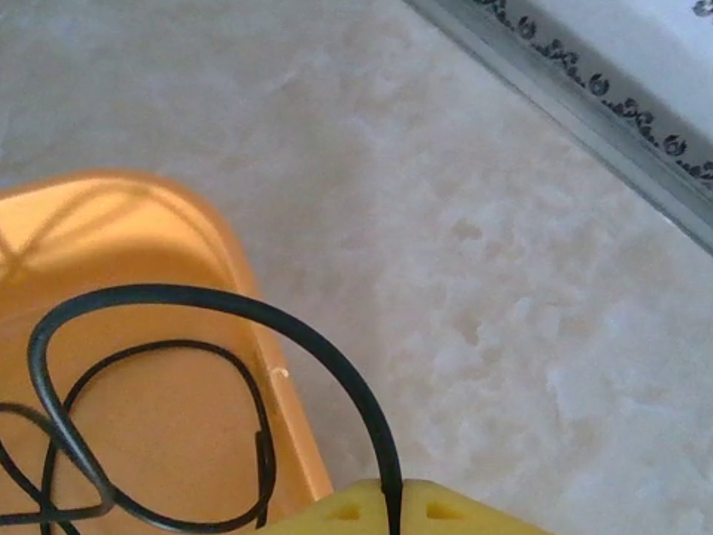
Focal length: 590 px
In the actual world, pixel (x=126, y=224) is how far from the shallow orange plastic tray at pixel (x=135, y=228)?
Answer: 4 mm.
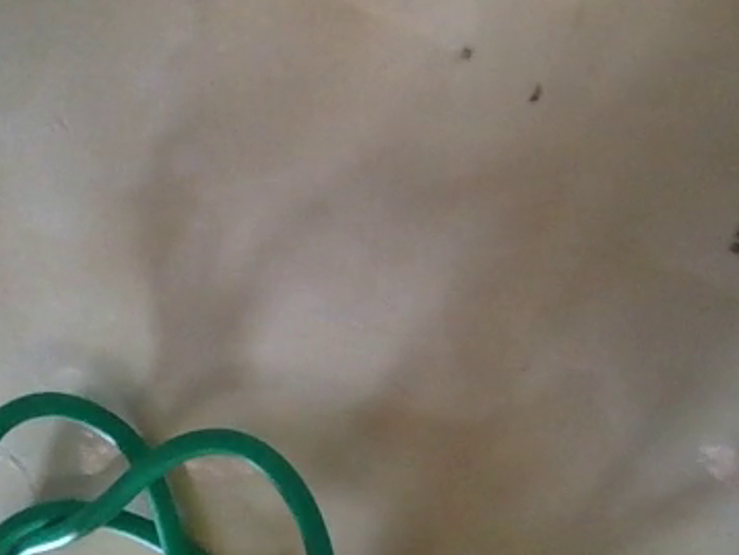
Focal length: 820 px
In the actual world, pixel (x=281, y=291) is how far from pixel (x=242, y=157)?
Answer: 16 mm.
